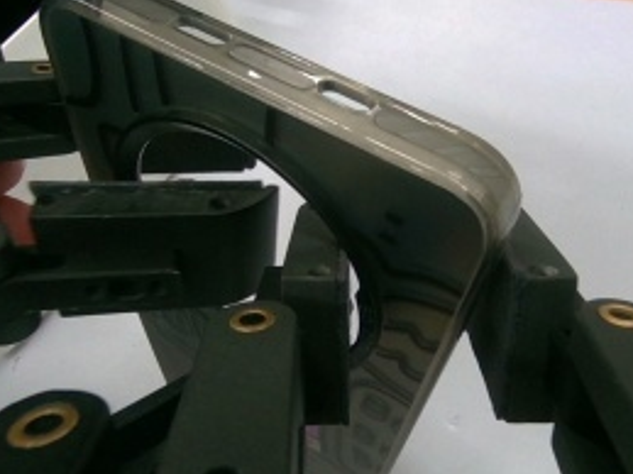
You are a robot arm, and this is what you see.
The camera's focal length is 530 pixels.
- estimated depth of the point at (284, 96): 8.3 cm
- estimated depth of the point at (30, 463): 5.6 cm
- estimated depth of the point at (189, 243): 8.2 cm
